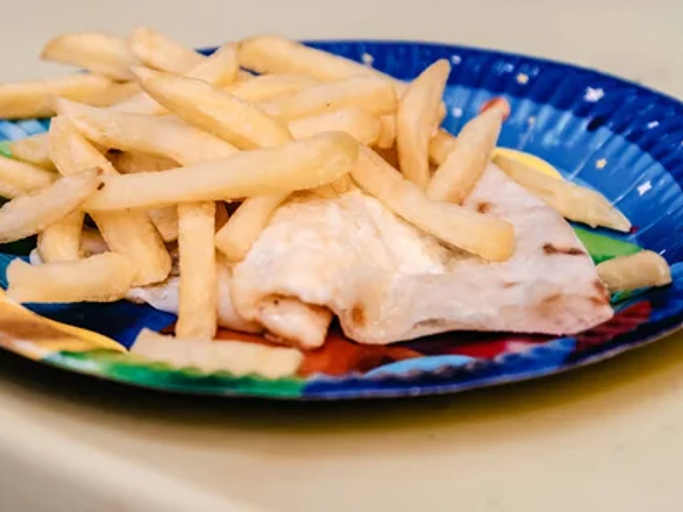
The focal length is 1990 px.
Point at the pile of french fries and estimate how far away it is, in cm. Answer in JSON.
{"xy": [206, 160], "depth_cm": 49.2}
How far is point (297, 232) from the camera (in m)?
0.48
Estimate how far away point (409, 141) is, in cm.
52.0
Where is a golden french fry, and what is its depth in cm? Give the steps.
Location: (233, 176)
Endpoints: (86, 205), (355, 153)
Apparent size = sqrt((355 - 86)**2 + (205 - 153)**2) = 274 px
Physical size ~ 6.6 cm
Distance = focal length * physical size / apparent size = 1990 * 6.6 / 274 = 47.9 cm
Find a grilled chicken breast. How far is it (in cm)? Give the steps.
Location: (403, 274)
Endpoints: (130, 294), (593, 268)
Apparent size = sqrt((593 - 130)**2 + (294 - 268)**2) = 464 px
Physical size ~ 11.1 cm
Distance = focal length * physical size / apparent size = 1990 * 11.1 / 464 = 47.6 cm
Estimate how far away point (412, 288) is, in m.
0.48
